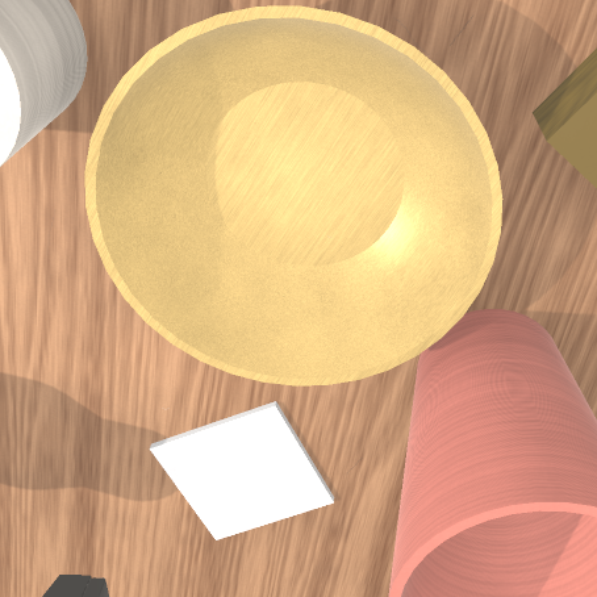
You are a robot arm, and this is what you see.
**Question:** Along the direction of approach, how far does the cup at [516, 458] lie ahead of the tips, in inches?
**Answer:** Around 3.5 in.

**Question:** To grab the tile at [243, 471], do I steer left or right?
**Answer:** Left.

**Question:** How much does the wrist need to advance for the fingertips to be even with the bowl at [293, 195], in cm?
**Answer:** Around 17.5 cm.

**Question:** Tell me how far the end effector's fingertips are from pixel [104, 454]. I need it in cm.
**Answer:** Around 25.5 cm.

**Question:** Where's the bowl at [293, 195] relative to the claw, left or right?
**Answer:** Left.

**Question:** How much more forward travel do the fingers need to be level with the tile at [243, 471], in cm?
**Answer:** Around 17.3 cm.

